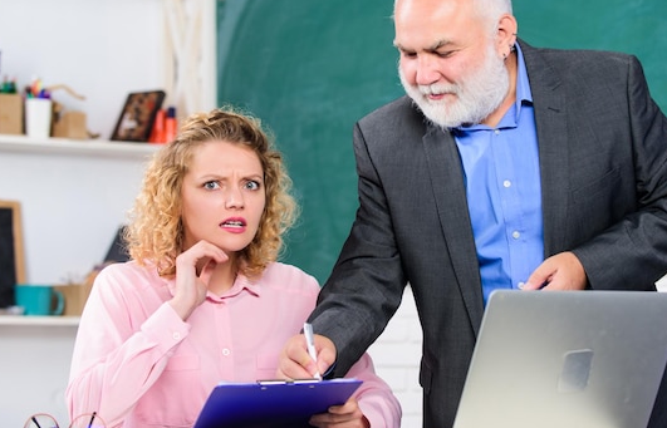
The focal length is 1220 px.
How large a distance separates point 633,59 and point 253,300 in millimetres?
881

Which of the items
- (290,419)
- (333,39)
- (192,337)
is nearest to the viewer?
(290,419)

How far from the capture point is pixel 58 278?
4.57 m

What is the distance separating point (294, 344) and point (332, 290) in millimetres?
343

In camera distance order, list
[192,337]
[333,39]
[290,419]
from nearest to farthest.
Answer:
[290,419] < [192,337] < [333,39]

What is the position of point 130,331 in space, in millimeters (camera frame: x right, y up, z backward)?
(-381, -221, -2271)

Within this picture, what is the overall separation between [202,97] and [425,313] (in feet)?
8.20

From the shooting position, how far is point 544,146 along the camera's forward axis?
2297mm

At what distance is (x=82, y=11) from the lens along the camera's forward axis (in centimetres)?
471

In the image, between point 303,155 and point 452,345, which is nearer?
point 452,345

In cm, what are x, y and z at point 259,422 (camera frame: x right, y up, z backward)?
(-11, -31, -182)

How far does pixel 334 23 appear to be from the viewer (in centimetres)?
431

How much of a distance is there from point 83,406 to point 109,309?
215 millimetres

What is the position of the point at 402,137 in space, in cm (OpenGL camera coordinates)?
(14, 15, -244)

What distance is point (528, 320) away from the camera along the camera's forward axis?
1.57 meters

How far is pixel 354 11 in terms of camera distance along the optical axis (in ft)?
14.0

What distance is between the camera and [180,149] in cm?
242

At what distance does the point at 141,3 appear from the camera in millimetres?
4848

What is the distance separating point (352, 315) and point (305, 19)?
7.72 ft

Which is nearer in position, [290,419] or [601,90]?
[290,419]

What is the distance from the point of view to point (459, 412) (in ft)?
5.17

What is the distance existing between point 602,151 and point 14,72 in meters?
2.86

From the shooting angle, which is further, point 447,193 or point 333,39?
point 333,39
